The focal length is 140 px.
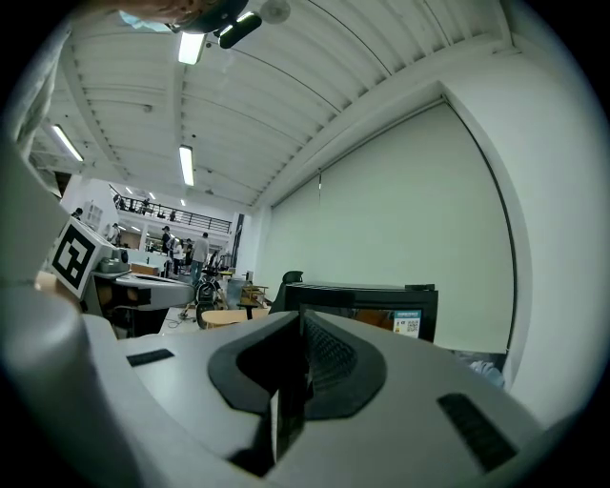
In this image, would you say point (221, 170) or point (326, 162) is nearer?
point (326, 162)

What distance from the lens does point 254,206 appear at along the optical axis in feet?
12.65

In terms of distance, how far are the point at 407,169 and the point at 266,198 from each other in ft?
8.95

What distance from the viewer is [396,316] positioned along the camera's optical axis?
0.29 m

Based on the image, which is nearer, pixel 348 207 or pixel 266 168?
pixel 348 207

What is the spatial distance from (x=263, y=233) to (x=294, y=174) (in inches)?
60.95

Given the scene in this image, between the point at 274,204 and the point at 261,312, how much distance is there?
228.5 cm

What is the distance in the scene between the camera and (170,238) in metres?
4.11

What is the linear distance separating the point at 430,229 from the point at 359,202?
27.90 inches

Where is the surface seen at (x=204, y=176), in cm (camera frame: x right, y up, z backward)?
(-221.6, 144.4, -266.3)

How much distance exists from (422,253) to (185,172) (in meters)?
3.44

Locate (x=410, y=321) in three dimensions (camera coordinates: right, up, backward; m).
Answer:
(0.252, -0.191, -0.272)

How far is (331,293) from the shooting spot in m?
0.34

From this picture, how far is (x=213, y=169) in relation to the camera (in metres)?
2.45

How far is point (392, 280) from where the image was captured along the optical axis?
100.1cm

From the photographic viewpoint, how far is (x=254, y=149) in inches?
79.71

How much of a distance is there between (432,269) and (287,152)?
93.69 inches

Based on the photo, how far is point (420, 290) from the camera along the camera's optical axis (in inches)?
11.03

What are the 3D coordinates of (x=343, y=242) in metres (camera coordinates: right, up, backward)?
(0.407, -0.007, -1.466)

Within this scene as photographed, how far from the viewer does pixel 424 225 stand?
860 mm

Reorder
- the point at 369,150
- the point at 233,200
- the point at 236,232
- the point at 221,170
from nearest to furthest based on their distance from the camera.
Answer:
the point at 369,150 → the point at 221,170 → the point at 233,200 → the point at 236,232

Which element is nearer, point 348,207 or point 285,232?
point 348,207

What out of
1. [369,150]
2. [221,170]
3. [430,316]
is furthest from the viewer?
[221,170]
